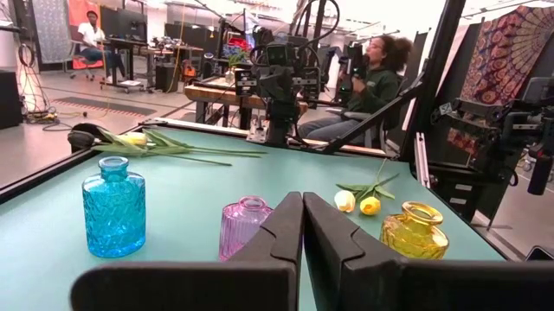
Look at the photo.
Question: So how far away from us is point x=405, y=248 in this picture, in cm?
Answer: 30.9 centimeters

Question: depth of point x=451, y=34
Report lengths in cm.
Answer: 67.8 centimeters

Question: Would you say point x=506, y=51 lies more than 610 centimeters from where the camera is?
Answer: No

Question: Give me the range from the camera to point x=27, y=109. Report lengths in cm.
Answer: 317.4 centimeters

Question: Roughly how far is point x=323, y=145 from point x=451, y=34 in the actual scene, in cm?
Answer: 41.9 centimeters

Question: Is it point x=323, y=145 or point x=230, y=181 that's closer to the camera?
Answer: Point x=230, y=181

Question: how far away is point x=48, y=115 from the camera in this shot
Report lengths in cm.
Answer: 318.6 centimeters

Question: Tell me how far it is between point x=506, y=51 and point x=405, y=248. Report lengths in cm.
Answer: 320.1 centimeters

